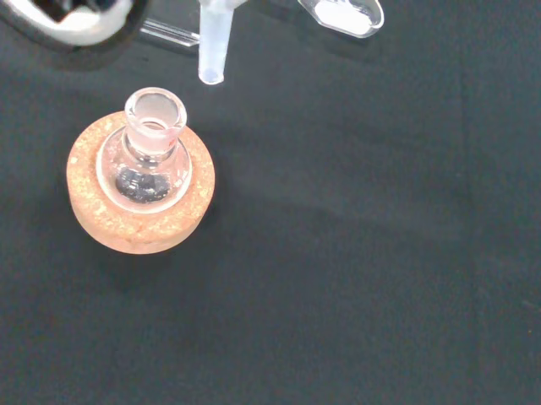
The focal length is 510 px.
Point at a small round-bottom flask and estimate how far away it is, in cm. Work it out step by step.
Pixel: (144, 164)
Opposite edges: (99, 150), (186, 150)
Size in pixels = 186 - 99 = 87 px
Real size: about 4.5 cm
Depth = focal length * real size / size in pixels = 510 * 4.5 / 87 = 26.4 cm
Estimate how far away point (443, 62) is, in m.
0.429
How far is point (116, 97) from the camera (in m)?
0.326
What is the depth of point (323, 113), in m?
0.373
